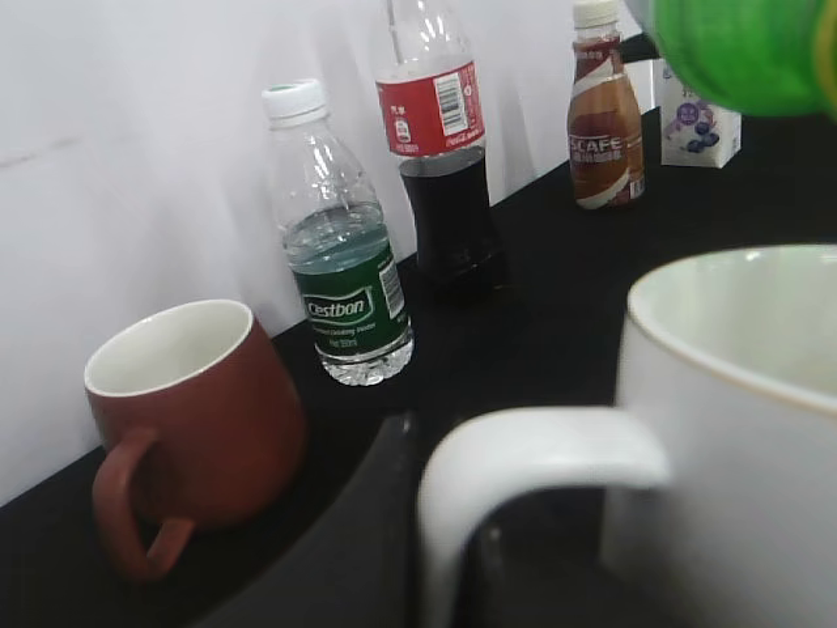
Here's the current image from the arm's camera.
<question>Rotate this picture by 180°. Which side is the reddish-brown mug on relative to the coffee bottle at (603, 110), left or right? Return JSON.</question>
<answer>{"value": "right"}</answer>
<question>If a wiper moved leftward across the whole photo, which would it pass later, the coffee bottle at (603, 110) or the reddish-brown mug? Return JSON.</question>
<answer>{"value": "the reddish-brown mug"}</answer>
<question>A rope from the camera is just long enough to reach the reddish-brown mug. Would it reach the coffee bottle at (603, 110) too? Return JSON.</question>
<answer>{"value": "no"}</answer>
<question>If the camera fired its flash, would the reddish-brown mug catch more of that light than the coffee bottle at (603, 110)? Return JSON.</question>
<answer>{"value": "yes"}</answer>
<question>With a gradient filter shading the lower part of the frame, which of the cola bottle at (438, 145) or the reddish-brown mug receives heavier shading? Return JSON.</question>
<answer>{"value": "the reddish-brown mug"}</answer>
